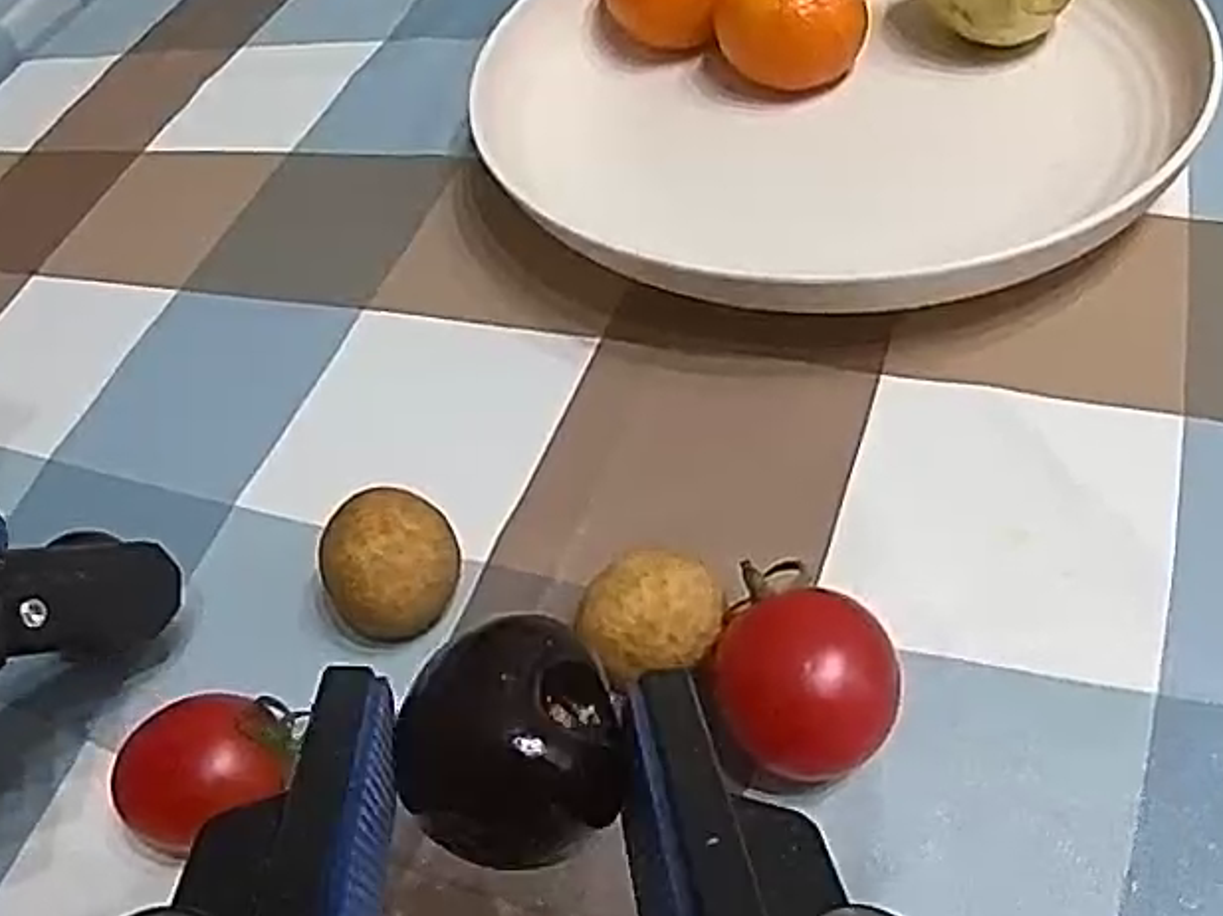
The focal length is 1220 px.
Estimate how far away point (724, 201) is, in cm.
31.6
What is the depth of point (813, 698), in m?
0.19
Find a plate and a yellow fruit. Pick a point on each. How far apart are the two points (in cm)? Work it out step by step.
Plate: at (956, 169), depth ≈ 30.1 cm
Yellow fruit: at (395, 554), depth ≈ 24.0 cm
Difference across the image ≈ 16.9 cm
Depth difference = 30.1 - 24.0 = 6.1 cm
Total distance = √(difference across the image² + depth difference²) = √(16.9² + 6.1²) = 18.0 cm
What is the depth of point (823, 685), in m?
0.19
